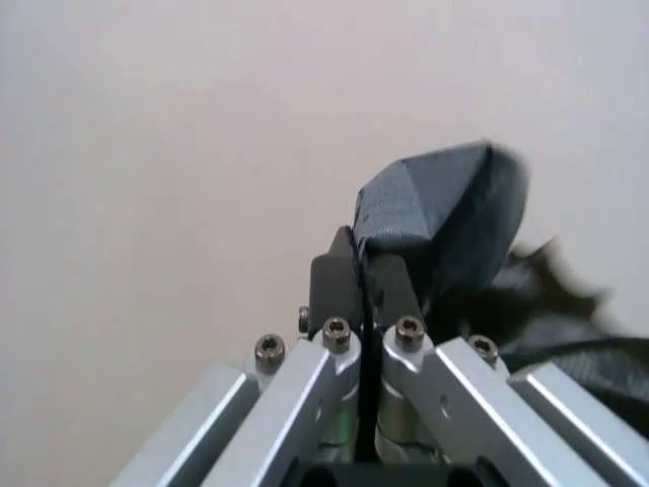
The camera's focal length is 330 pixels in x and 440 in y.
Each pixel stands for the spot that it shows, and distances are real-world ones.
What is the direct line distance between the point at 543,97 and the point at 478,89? about 0.107 m
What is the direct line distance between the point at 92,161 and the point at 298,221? about 0.238 m
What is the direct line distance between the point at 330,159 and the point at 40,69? about 0.327 m
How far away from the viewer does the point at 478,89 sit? about 0.457 m
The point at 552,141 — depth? about 0.485 m
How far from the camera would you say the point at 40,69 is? about 0.351 m
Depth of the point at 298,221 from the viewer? about 0.414 m
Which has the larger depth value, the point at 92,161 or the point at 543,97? the point at 543,97
